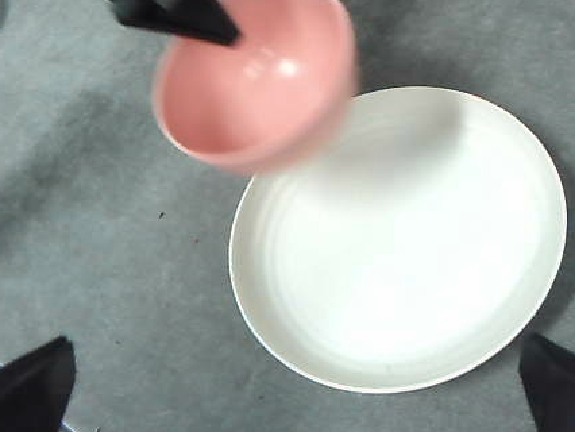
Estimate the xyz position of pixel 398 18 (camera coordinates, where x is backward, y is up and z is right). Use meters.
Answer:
(-0.468, 0.153, 0.086)

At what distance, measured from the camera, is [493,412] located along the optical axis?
31.4cm

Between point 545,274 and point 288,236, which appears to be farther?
point 288,236

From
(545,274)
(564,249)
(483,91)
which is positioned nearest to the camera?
(545,274)

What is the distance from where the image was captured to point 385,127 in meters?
0.408

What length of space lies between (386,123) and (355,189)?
51 millimetres

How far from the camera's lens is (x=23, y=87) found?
0.611 m

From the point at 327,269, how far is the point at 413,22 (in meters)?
0.210

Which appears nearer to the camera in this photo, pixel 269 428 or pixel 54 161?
pixel 269 428

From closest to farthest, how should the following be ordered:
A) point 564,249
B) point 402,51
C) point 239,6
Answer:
point 564,249 < point 239,6 < point 402,51

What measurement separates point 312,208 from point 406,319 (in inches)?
3.97

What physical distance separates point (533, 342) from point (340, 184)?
0.296 metres

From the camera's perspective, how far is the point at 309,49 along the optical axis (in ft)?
1.255

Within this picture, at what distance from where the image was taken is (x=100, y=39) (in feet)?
1.974

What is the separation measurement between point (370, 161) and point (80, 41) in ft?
1.194

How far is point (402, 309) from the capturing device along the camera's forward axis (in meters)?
0.352

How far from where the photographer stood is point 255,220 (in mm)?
401

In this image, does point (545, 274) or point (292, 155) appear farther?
point (292, 155)

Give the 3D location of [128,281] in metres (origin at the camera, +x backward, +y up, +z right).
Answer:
(-0.443, -0.047, -0.115)

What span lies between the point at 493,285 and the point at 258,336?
13.7 centimetres

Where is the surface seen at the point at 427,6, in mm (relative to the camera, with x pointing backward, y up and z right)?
(-463, 161, 107)

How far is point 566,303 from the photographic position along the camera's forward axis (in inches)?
12.84

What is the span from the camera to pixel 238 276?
38.3 centimetres
